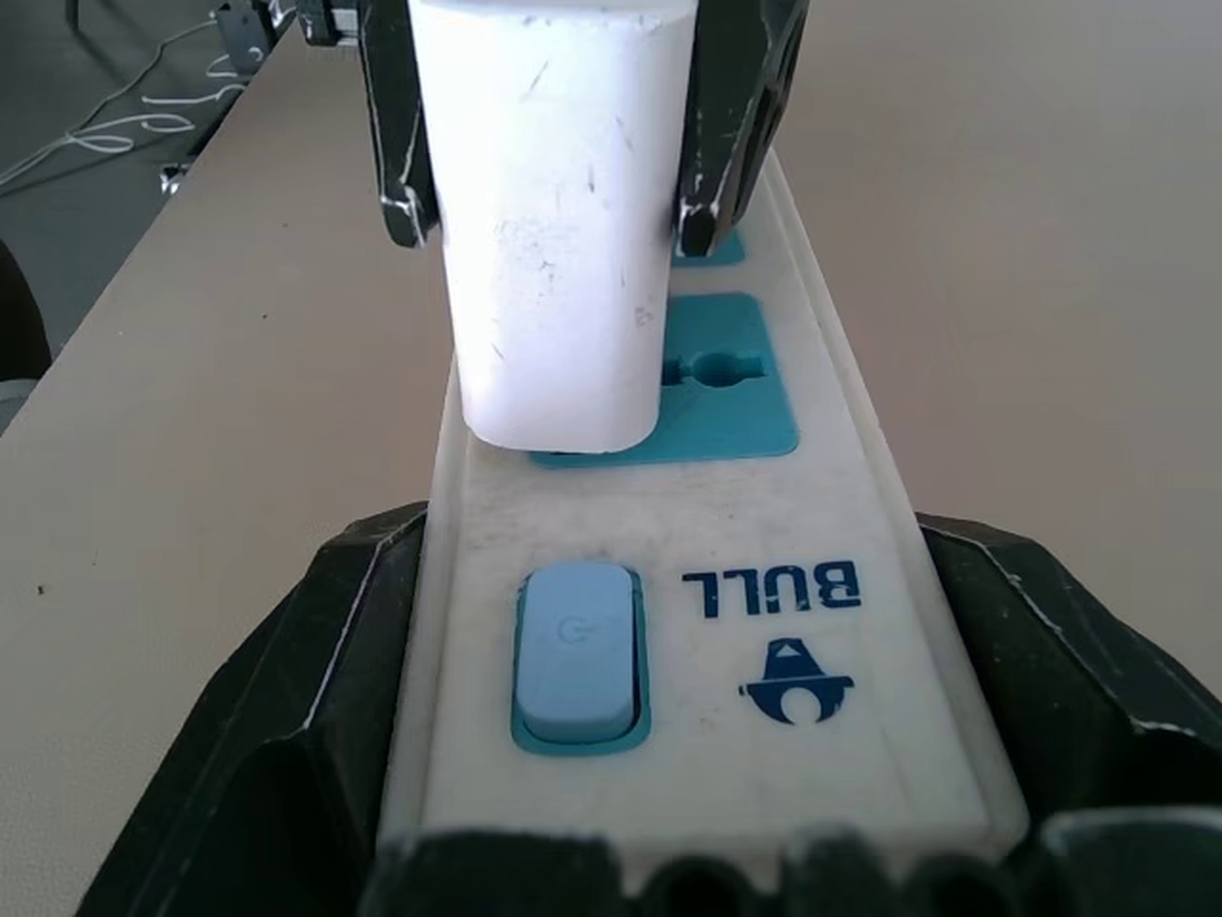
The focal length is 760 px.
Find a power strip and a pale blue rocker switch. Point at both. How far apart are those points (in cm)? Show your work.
Power strip: at (657, 572), depth ≈ 8.3 cm
Pale blue rocker switch: at (575, 650), depth ≈ 7.4 cm
Offset across the image ≈ 1.1 cm
Depth offset = 8.3 - 7.4 = 0.9 cm
Total distance = √(offset across the image² + depth offset²) = √(1.1² + 0.9²) = 1.4 cm
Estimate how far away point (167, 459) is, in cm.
15.0
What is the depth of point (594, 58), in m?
0.07
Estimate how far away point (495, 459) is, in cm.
9.5
